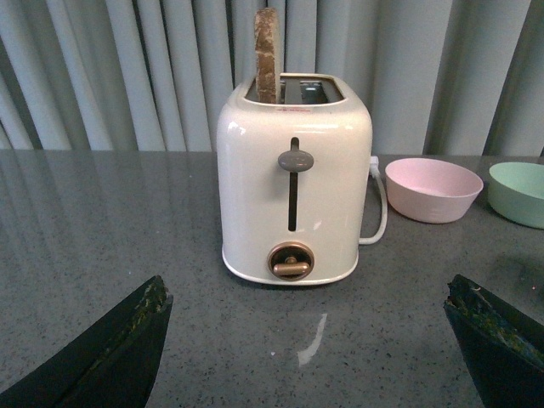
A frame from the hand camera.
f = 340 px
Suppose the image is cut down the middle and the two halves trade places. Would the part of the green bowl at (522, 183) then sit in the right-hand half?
No
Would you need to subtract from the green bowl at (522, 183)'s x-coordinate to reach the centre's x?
Yes
